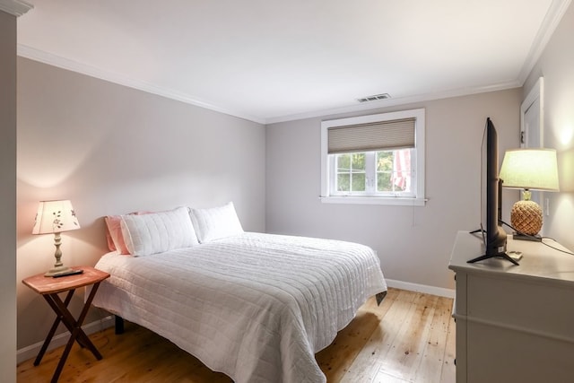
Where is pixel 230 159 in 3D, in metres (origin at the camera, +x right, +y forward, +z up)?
(-0.80, 4.10, 0.46)

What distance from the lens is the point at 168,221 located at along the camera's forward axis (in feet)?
9.43

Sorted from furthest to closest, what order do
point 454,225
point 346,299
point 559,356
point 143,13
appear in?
point 454,225, point 346,299, point 143,13, point 559,356

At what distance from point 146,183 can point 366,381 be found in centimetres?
271

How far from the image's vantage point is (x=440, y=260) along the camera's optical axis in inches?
132

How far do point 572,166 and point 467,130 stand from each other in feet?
5.81

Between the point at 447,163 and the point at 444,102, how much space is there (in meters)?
0.71

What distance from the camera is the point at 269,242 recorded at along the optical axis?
3068mm

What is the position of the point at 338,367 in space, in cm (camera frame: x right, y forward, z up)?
(37, 206, -127)

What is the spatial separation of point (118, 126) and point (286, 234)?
2.71 metres

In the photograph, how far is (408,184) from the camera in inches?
142

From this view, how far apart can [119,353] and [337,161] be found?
3.26 meters

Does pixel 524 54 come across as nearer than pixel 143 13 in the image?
No

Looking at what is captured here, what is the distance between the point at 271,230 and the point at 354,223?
4.68 ft

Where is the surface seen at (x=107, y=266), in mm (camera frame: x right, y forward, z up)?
(-1555, 2479, -651)

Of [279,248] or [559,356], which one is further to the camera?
[279,248]

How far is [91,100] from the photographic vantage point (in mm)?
2631

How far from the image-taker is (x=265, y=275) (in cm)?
198

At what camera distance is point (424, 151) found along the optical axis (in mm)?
3414

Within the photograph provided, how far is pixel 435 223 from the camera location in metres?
3.38

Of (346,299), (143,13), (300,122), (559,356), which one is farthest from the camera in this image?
(300,122)

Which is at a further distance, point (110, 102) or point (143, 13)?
point (110, 102)

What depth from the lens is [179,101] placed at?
3408 millimetres
